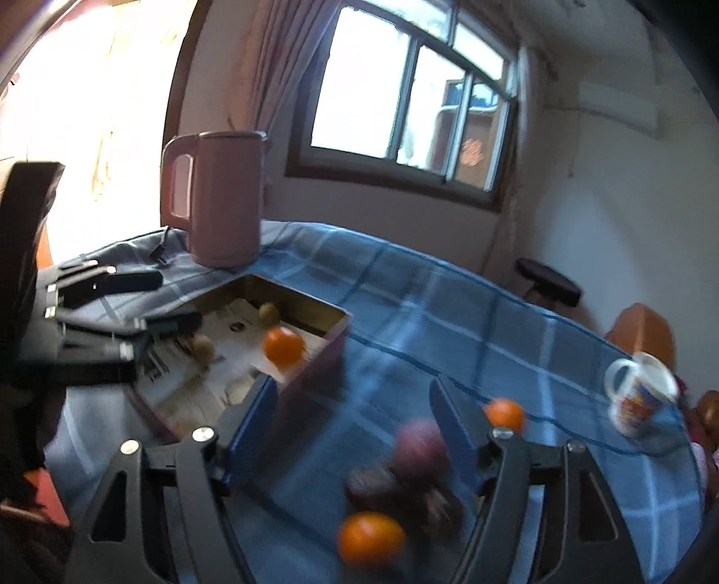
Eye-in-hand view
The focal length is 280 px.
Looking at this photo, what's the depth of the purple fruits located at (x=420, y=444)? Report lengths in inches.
It's roughly 6 inches from the lens.

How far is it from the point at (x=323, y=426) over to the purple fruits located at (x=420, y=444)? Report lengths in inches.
That's roughly 3 inches.

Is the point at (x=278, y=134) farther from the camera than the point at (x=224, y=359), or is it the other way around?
Looks like the point at (x=278, y=134).

